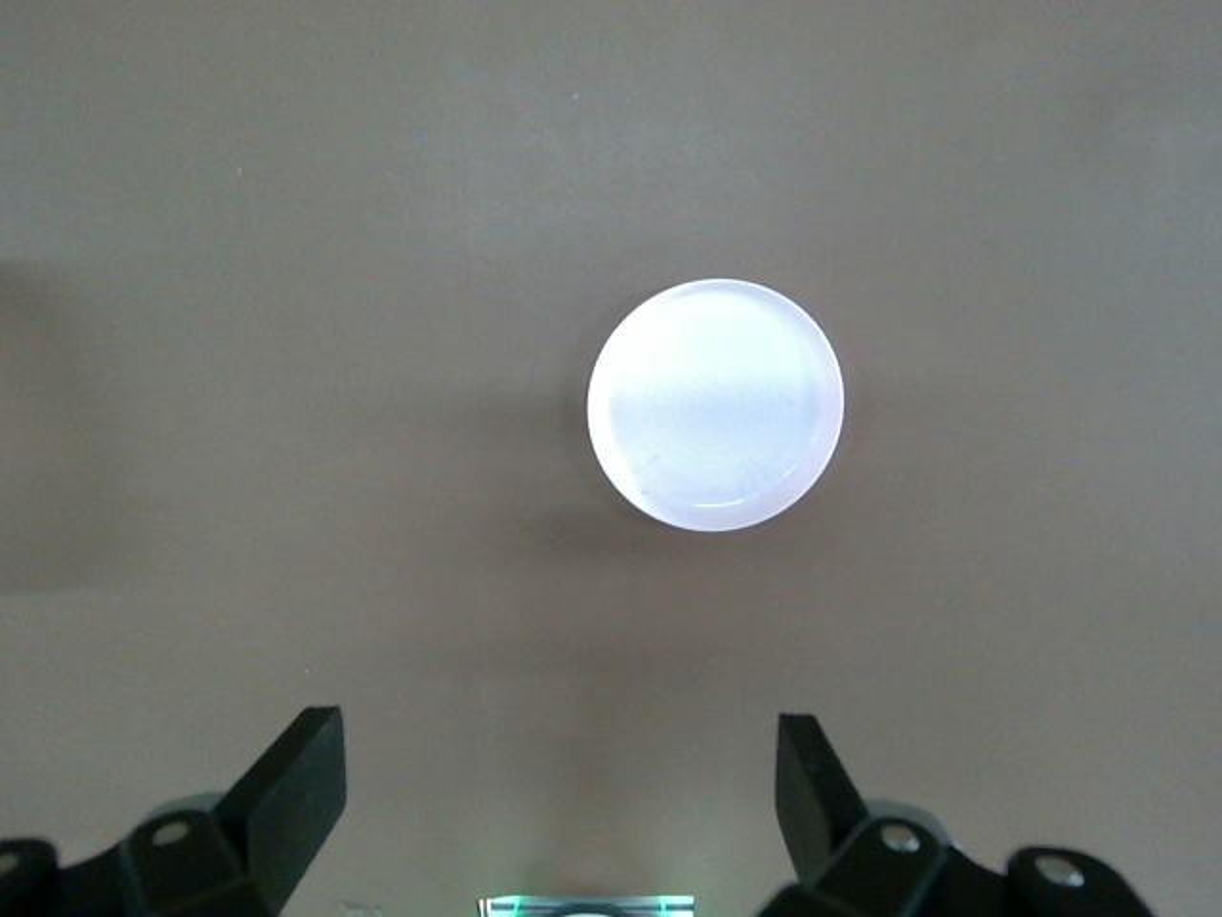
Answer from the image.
[request] I'd like to know the width of the plate seen at column 715, row 409. Tell me briefly.
[reply] About 18.4 centimeters across.
[request] Report the depth value at the plate seen at column 715, row 409. Answer in a sentence.
[reply] That's 54.5 centimeters.
